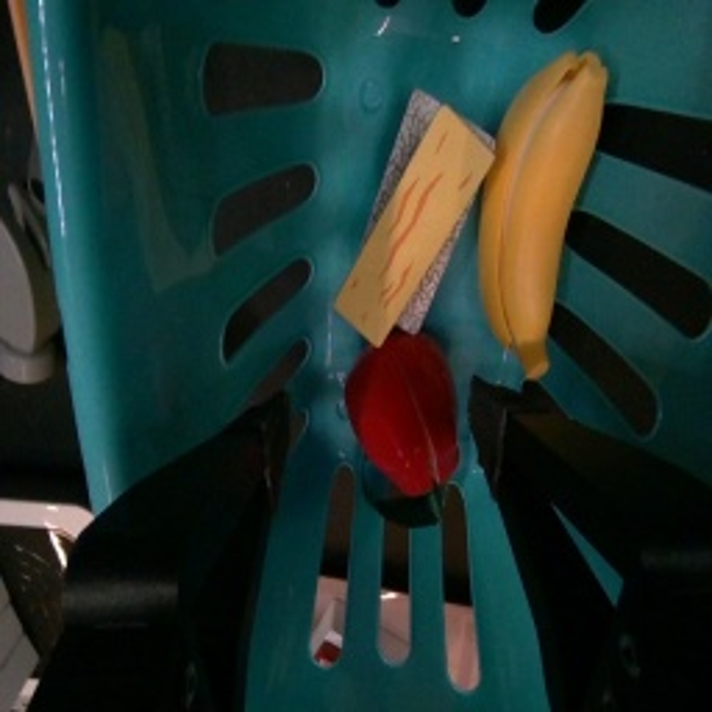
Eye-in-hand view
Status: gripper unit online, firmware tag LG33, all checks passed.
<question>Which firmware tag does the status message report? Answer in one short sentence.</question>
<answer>The firmware tag is LG33.</answer>
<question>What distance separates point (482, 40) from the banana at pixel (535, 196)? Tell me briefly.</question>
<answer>About 5.2 centimeters.</answer>
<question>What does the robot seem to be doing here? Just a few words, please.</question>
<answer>picking up or placing toy food</answer>
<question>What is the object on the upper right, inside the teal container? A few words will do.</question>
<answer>a yellow toy banana</answer>
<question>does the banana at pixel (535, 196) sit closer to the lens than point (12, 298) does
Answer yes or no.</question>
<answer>yes</answer>
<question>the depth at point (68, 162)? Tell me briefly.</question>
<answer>7.9 centimeters, roughly.</answer>
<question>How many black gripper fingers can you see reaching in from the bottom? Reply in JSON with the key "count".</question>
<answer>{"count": 2}</answer>
